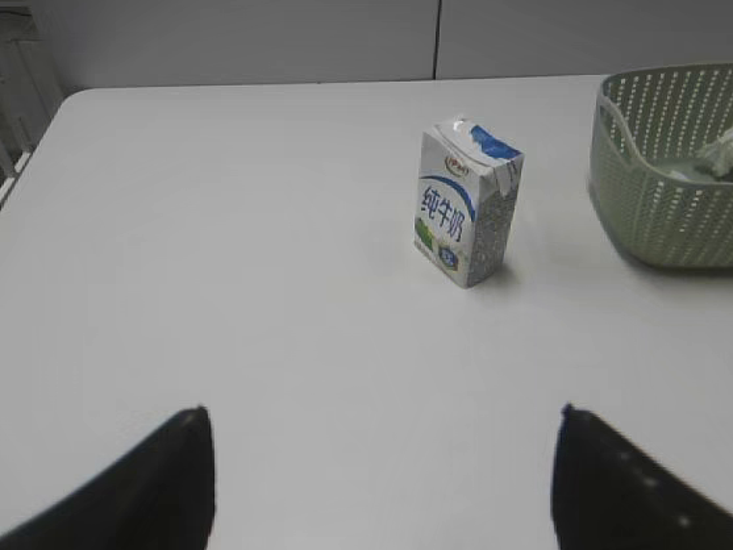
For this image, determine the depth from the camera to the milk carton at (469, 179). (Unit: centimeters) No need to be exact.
43 cm.
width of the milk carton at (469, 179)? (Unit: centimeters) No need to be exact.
7 cm.
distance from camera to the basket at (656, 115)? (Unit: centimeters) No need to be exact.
56 cm.
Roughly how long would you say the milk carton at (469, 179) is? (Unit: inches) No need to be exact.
4 in.
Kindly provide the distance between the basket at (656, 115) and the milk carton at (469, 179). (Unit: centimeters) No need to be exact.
23 cm.
